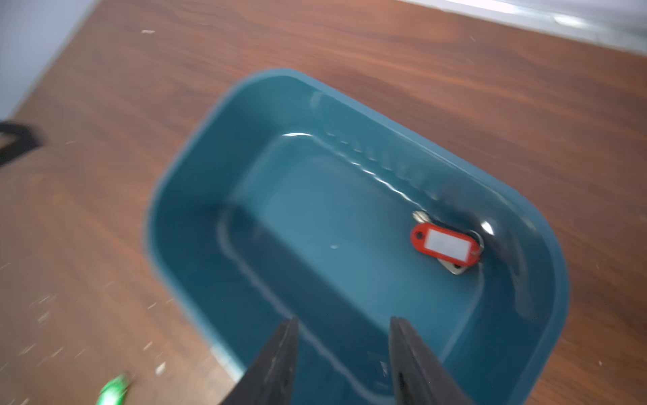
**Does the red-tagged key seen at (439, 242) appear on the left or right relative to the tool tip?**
right

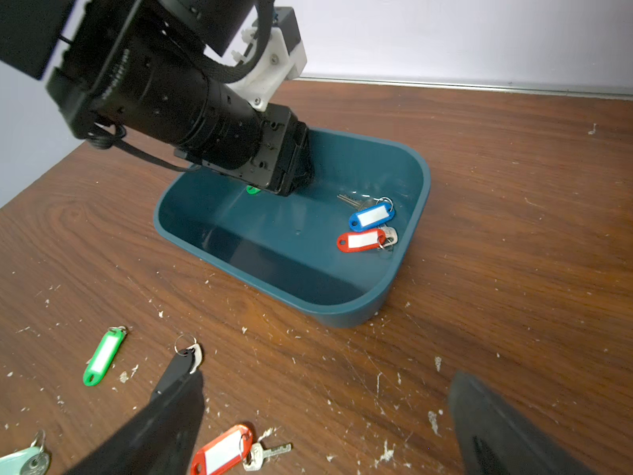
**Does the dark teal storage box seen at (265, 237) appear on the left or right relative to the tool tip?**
left

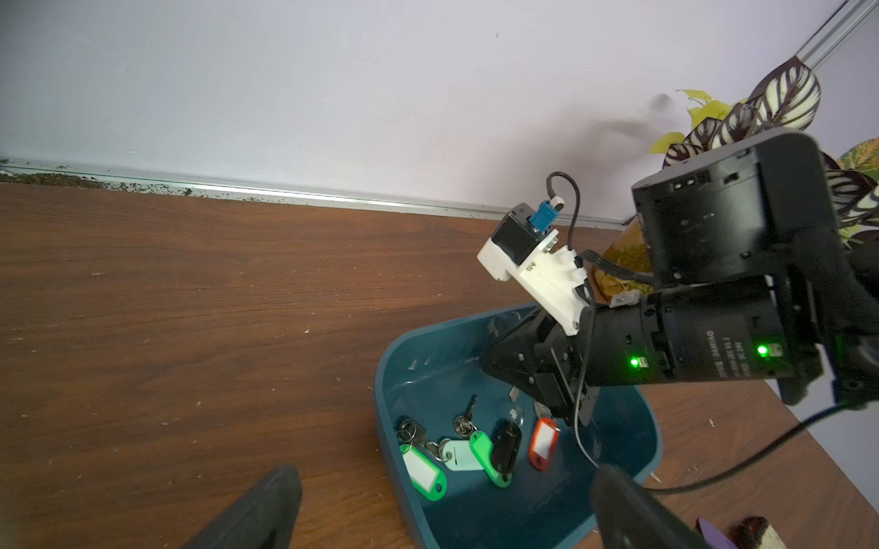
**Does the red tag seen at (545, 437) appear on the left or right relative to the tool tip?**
right

